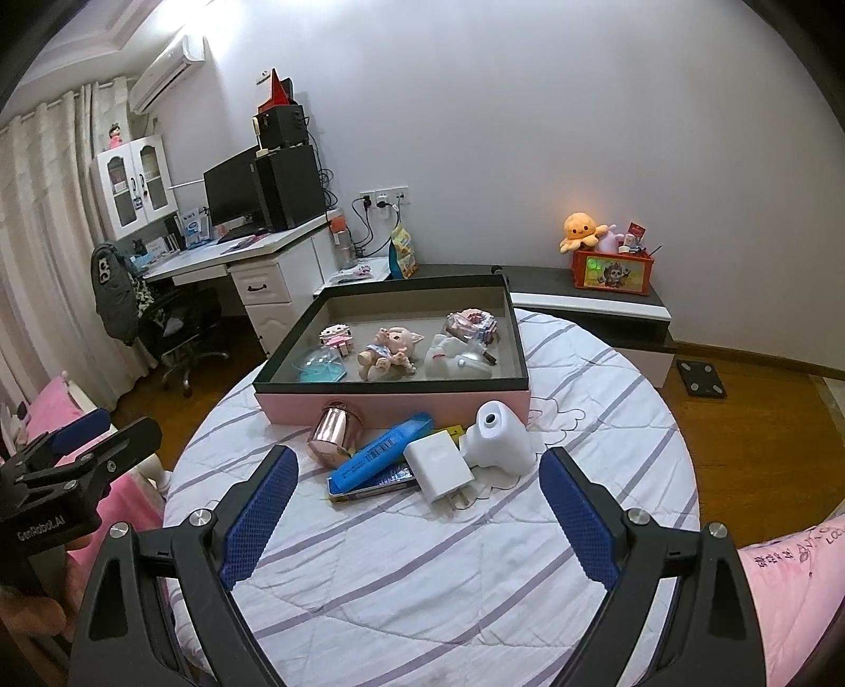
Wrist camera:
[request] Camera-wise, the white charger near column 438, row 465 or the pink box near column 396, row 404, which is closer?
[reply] That's the white charger.
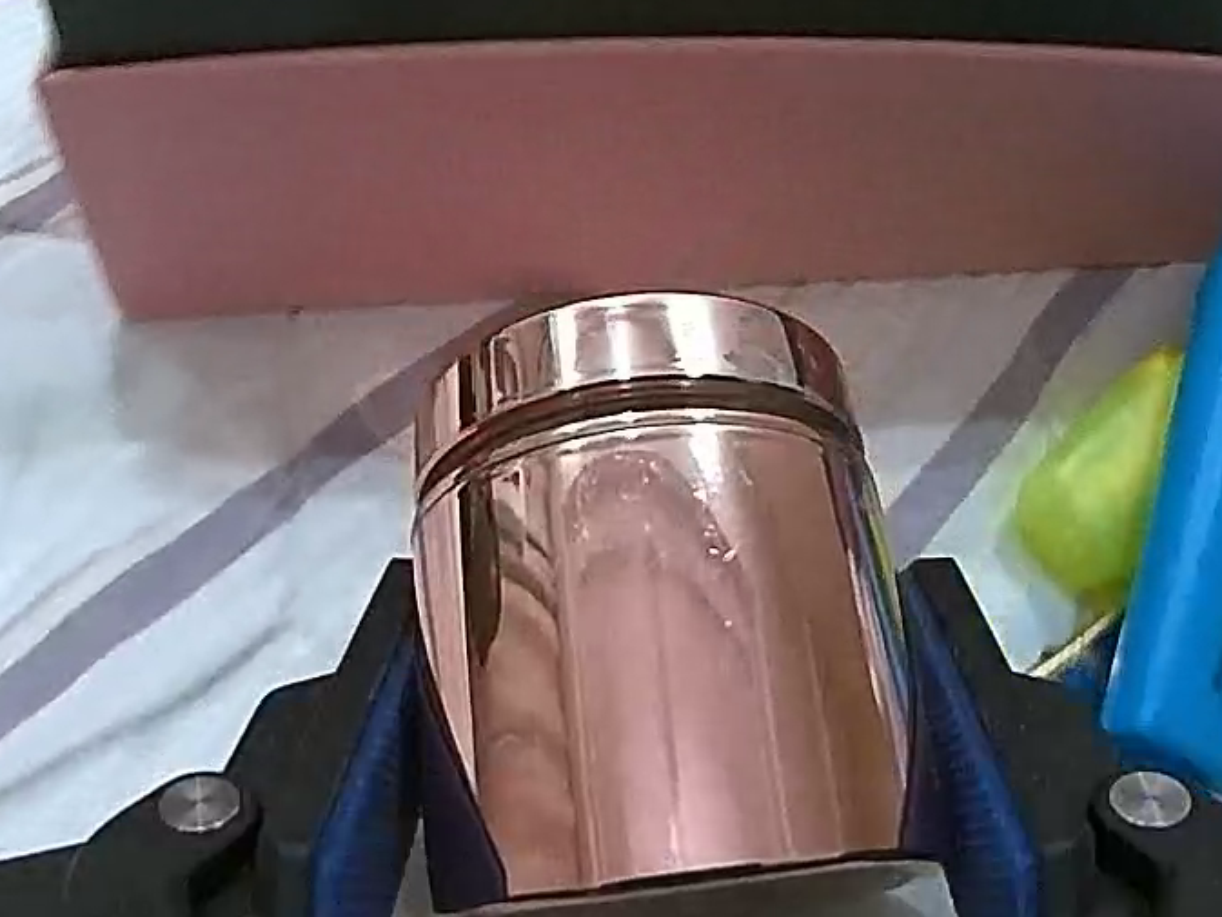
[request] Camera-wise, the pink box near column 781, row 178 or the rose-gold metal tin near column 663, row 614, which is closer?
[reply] That's the rose-gold metal tin.
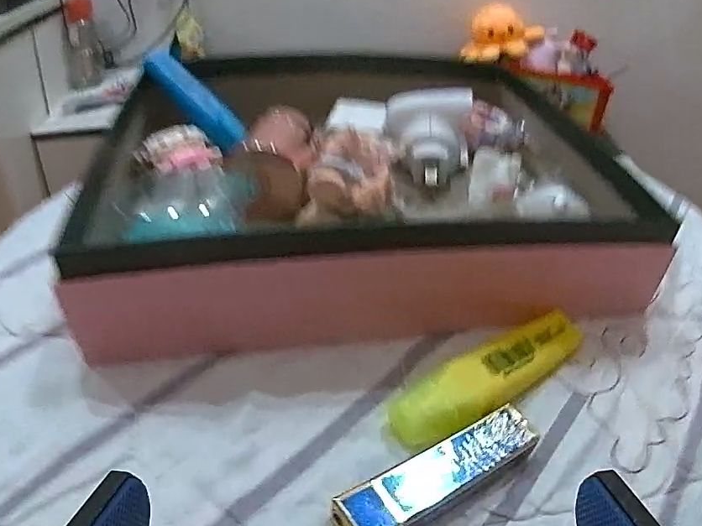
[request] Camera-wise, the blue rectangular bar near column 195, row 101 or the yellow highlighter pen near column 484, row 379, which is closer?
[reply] That's the yellow highlighter pen.
